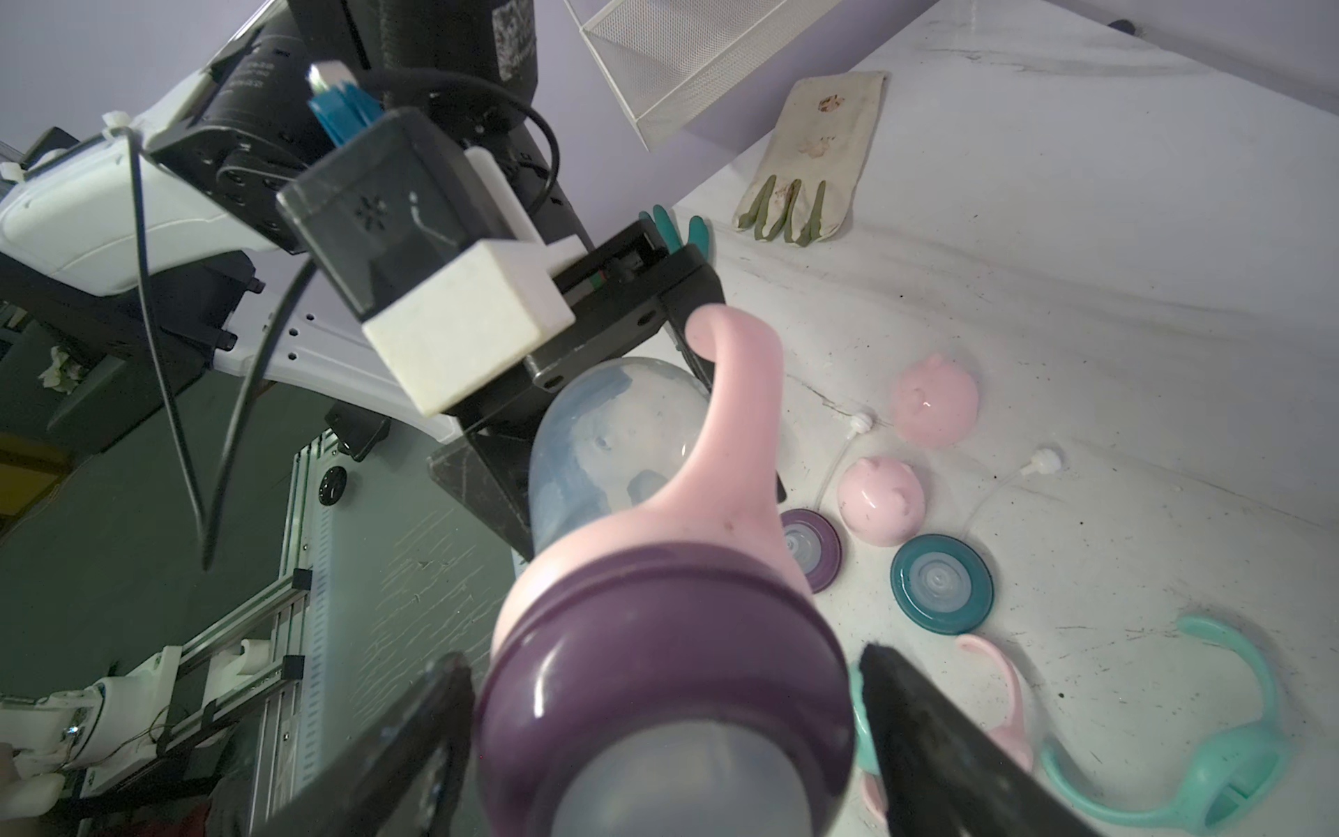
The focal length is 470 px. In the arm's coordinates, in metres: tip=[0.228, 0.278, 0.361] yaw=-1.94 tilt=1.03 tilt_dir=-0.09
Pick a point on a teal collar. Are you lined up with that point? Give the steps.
Teal collar: pixel (941, 582)
Spot straight below the gripper: (664, 676)
Gap right in the image ≈ 0.083 m
Gap up in the image ≈ 0.063 m
Image right, in the arm's axes = (cos(yaw), sin(yaw)) = (cos(-1.94), sin(-1.94)) = (-0.361, -0.933)
Image up, in the arm's axes = (-sin(yaw), cos(yaw)) = (0.933, -0.361)
Move = gap right * image right + gap up * image up = 0.083 * (-0.361, -0.933) + 0.063 * (0.933, -0.361) = (0.029, -0.100) m
New position = tip + move = (0.228, 0.278) + (0.029, -0.100) = (0.257, 0.178) m
Length of the move = sqrt(0.029^2 + (-0.100)^2) = 0.104 m
Lined up (within 0.02 m)? 0.104 >= 0.02, so no
